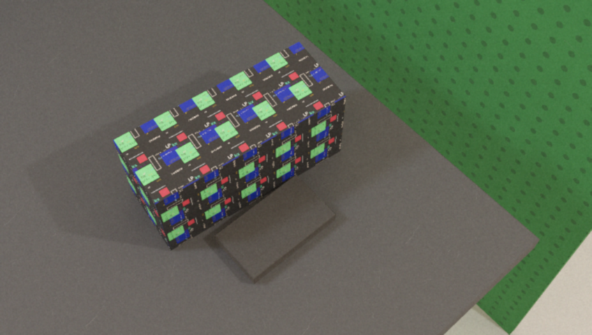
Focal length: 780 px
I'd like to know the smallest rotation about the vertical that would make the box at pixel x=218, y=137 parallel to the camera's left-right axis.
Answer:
34°.
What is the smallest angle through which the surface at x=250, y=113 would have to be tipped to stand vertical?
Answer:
90°.
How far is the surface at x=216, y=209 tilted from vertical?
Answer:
0°.
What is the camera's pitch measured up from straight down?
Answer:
30°.
